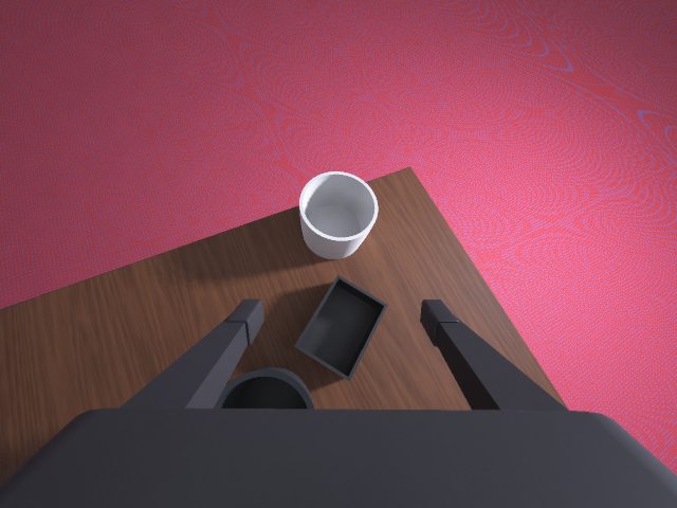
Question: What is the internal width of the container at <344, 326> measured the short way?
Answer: 5.8 cm

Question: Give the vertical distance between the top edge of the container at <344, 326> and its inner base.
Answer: 2.8 cm

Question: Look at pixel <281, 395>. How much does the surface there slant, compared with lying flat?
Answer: 0 degrees

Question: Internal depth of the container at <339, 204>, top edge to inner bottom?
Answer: 6.3 cm

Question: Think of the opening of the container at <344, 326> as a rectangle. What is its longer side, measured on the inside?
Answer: 8.1 cm

